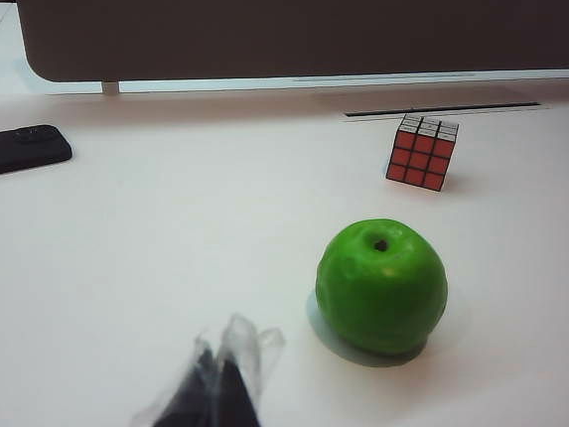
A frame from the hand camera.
Q: Rotating the picture 90 degrees counterclockwise, which would sit farther right, the green fruit @ 382,283 or the cube @ 424,139?
A: the green fruit
Q: If someone wrongly assumed the cube @ 424,139 and the green fruit @ 382,283 were equally far from the camera, would they overestimate or underestimate how big the green fruit @ 382,283 is compared with the cube @ 424,139?
A: overestimate
Q: If an ultrasonic sensor beside the lens pinged both, which echo would return first: the cube @ 424,139 or the green fruit @ 382,283?
A: the green fruit
